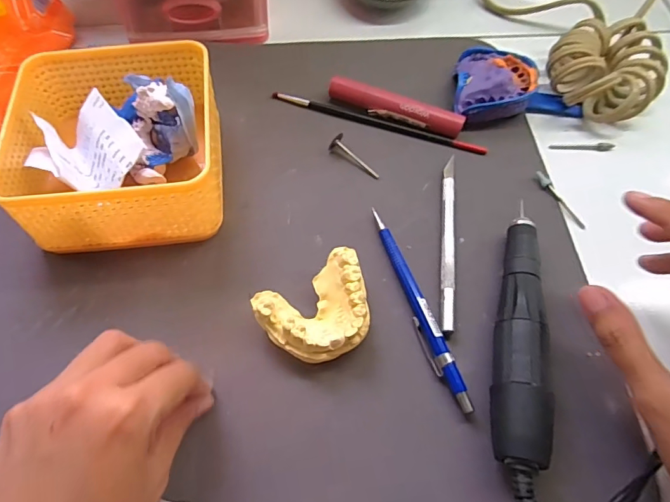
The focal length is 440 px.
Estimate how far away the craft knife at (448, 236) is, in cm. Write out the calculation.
Edge pixels: (449, 158), (448, 337)
Physical size parallel to the image plane ≈ 11.9 cm
Apparent size = sqrt((449 - 448)^2 + (337 - 158)^2) = 179 px
Depth = focal length * physical size / apparent size = 440 * 11.9 / 179 = 29.3 cm
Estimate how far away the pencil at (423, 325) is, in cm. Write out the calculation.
Edge pixels: (375, 210), (467, 417)
Physical size parallel to the image plane ≈ 14.0 cm
Apparent size = sqrt((467 - 375)^2 + (417 - 210)^2) = 227 px
Depth = focal length * physical size / apparent size = 440 * 14.0 / 227 = 27.1 cm
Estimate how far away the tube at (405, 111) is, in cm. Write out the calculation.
Edge pixels: (328, 86), (463, 128)
Physical size parallel to the image plane ≈ 11.0 cm
Apparent size = sqrt((463 - 328)^2 + (128 - 86)^2) = 141 px
Depth = focal length * physical size / apparent size = 440 * 11.0 / 141 = 34.3 cm
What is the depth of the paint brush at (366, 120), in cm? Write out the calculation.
Edge pixels: (271, 93), (487, 151)
Physical size parallel to the image plane ≈ 17.7 cm
Apparent size = sqrt((487 - 271)^2 + (151 - 93)^2) = 224 px
Depth = focal length * physical size / apparent size = 440 * 17.7 / 224 = 34.8 cm
